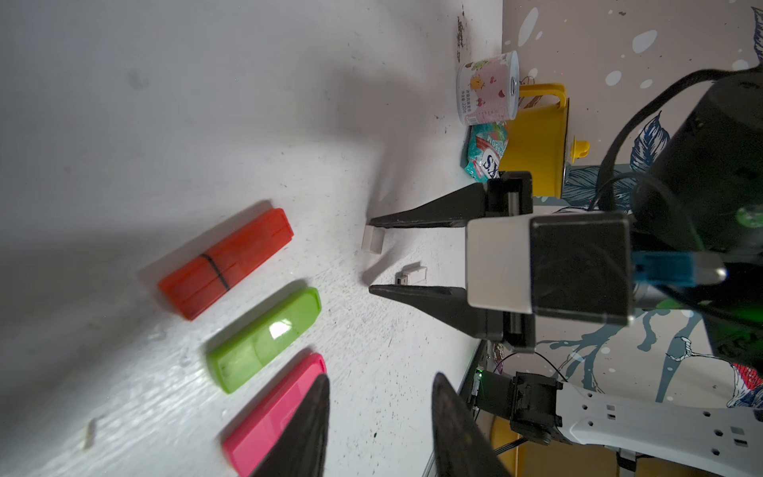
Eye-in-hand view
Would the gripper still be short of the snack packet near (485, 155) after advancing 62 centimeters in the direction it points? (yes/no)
no
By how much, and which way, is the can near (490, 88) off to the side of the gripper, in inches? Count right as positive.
5
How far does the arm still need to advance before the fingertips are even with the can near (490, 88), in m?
0.30
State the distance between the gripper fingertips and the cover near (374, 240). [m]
0.11
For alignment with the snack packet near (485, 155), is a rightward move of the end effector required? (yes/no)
yes
